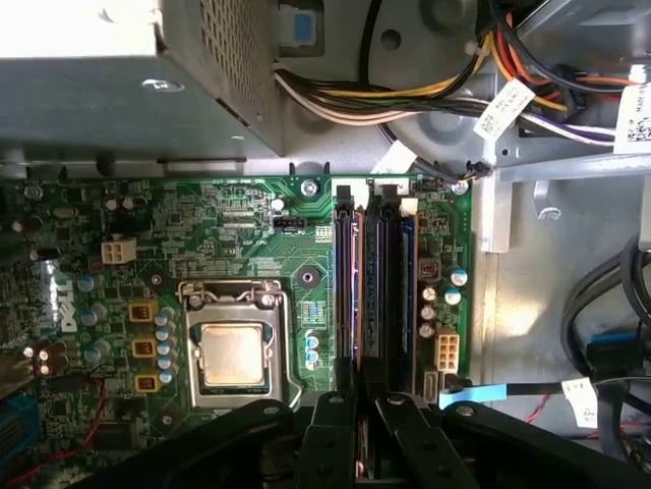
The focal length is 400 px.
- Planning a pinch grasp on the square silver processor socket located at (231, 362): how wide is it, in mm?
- Roughly 31 mm.
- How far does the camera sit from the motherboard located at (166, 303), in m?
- Roughly 0.199 m.
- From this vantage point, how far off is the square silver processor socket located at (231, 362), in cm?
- Roughly 19.9 cm.
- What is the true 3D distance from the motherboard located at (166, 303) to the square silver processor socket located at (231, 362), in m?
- Roughly 0.044 m.
